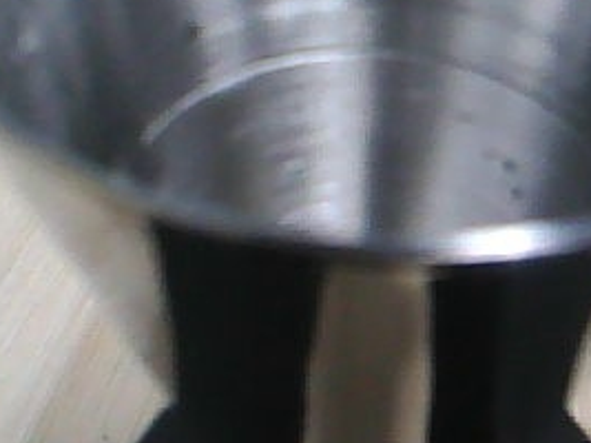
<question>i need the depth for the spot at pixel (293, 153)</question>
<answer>The depth is 11.8 cm.</answer>
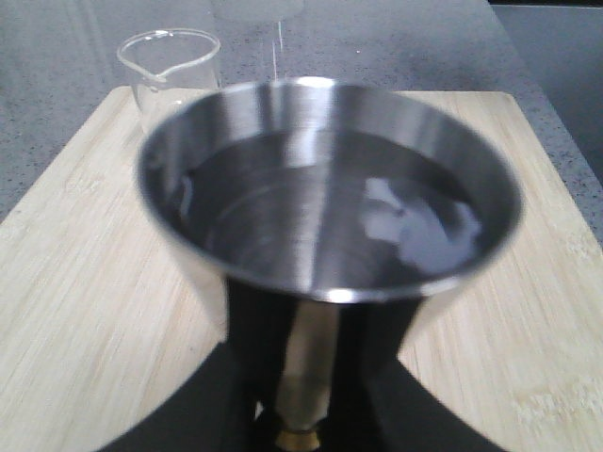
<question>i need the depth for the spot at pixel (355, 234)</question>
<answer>The depth is 11.4 cm.</answer>
